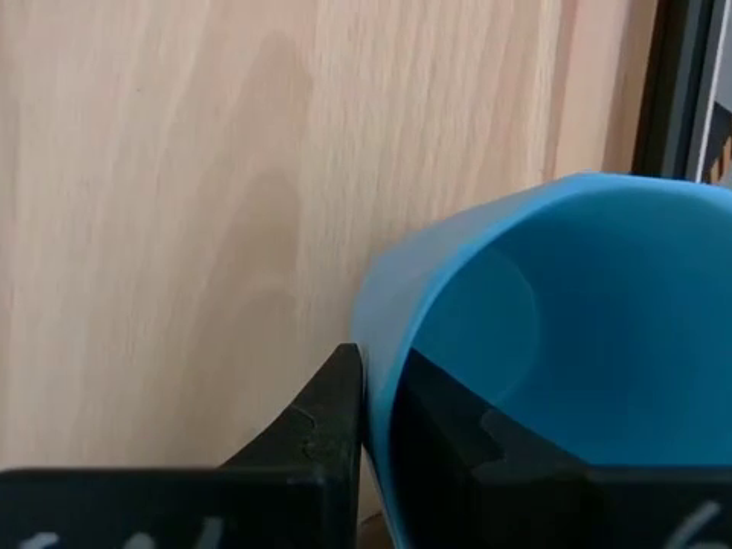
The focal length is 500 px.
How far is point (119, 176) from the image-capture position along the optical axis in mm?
164

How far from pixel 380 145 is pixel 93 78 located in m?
0.10

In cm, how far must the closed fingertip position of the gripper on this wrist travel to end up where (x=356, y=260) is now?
8.0

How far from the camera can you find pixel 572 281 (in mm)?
142

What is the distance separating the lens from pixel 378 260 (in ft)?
0.59

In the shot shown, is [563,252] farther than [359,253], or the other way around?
[359,253]

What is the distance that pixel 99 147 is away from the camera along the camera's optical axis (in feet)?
0.53

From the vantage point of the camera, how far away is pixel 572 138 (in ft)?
0.75

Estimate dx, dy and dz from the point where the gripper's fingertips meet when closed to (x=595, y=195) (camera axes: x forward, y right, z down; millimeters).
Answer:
(-17, 39, -33)

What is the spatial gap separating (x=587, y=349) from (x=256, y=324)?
109 mm

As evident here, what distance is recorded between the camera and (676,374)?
123 millimetres

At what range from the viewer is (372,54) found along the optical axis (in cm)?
18.2

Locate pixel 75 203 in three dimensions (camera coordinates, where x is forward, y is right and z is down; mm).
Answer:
(162, -100, -24)

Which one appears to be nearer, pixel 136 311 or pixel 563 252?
pixel 563 252

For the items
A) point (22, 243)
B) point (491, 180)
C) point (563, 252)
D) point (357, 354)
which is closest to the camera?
point (357, 354)

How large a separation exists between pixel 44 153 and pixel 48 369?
0.07m

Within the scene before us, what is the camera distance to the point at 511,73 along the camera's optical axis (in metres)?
0.20

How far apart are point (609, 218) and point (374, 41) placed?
116 millimetres

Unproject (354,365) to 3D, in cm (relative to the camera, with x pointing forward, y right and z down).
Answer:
(9.3, -0.2, 1.7)

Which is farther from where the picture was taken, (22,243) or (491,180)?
(491,180)

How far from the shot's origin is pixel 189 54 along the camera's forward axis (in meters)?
0.17

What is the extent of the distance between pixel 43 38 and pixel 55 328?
0.10m

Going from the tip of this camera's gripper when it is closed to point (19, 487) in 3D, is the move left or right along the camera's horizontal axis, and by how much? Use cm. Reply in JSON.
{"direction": "left", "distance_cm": 2.7}

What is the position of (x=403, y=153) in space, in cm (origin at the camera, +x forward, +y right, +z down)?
(18.7, 1.4, -4.6)

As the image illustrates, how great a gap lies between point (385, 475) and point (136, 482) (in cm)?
5.5

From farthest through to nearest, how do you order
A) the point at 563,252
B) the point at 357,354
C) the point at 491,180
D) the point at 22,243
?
the point at 491,180 > the point at 22,243 > the point at 563,252 > the point at 357,354

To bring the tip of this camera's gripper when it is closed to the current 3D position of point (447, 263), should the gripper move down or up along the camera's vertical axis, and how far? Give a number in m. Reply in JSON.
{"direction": "up", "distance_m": 0.021}
